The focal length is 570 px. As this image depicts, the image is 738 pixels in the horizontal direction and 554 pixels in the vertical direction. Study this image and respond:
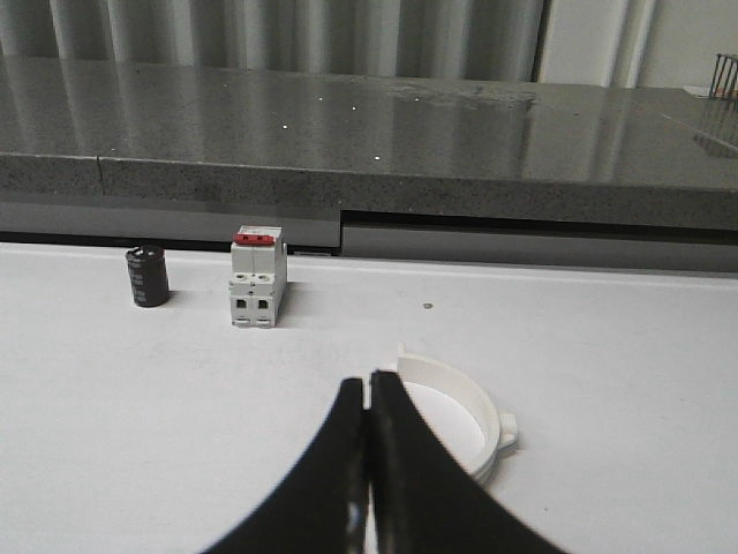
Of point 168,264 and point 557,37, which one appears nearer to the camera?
point 168,264

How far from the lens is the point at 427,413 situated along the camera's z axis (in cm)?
38.6

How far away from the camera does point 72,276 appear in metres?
0.533

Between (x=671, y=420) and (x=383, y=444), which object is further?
(x=671, y=420)

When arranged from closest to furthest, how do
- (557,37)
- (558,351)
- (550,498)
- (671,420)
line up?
1. (550,498)
2. (671,420)
3. (558,351)
4. (557,37)

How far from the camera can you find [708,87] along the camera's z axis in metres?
1.070

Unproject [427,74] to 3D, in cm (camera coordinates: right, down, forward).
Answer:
(11.7, -35.8, 107.9)

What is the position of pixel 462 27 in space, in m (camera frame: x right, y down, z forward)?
(0.173, -0.418, 1.011)

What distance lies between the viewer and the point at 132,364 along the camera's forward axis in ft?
1.379

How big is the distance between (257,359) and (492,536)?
0.383m

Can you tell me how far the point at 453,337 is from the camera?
1.538 ft

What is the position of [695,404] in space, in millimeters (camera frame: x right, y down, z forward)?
(235, 100, 408)

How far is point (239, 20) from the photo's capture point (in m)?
1.048

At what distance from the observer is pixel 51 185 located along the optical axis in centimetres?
55.2

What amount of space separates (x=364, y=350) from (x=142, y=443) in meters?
0.173

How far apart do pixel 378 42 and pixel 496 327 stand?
28.81 inches

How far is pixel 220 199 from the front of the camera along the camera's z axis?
1.806 ft

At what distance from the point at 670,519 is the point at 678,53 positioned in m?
0.977

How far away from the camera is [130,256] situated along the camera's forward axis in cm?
47.4

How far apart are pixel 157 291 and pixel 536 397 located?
31.8 cm

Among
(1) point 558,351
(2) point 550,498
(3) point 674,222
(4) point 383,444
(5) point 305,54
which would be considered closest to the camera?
(4) point 383,444

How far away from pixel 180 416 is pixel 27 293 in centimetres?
22.9

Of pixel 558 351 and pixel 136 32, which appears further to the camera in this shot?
pixel 136 32
